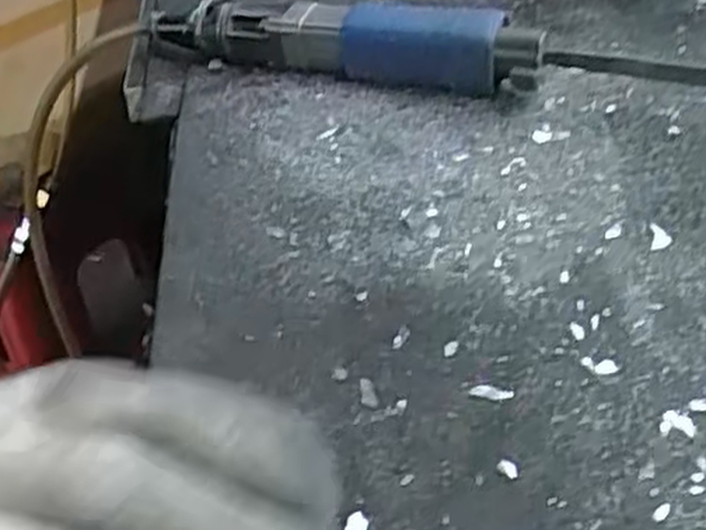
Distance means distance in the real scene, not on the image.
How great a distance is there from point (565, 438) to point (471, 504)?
0.121 feet

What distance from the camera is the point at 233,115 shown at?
1.439 ft

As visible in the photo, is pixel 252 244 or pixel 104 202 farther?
pixel 104 202

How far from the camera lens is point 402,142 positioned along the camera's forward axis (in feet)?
1.343

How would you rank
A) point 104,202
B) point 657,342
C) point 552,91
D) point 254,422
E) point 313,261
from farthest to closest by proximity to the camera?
point 104,202 > point 552,91 > point 313,261 > point 657,342 > point 254,422

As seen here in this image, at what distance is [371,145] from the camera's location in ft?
1.343

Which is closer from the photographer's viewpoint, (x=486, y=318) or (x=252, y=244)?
(x=486, y=318)

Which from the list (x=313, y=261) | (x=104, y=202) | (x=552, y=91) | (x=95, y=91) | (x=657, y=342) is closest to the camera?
(x=657, y=342)

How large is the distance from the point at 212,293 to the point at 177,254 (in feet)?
0.080

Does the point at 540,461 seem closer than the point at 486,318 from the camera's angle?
Yes

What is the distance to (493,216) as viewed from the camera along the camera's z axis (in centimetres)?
36.9

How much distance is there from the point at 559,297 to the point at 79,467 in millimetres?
199

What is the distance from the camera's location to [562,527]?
0.277 m

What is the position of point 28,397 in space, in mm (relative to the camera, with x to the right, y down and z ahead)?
(-70, 28, 210)

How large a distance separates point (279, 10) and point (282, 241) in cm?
13.4

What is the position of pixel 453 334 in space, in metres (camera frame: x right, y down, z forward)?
(0.034, 0.024, 0.331)

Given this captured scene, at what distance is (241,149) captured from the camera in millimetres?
418

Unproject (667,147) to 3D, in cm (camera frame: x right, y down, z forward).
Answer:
(12.7, -4.7, 39.1)

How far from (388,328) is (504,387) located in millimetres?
46

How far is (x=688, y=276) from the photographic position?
1.116ft

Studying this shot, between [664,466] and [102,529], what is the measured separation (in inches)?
7.03

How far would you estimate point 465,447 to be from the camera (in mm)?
300

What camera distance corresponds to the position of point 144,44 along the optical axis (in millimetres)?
501
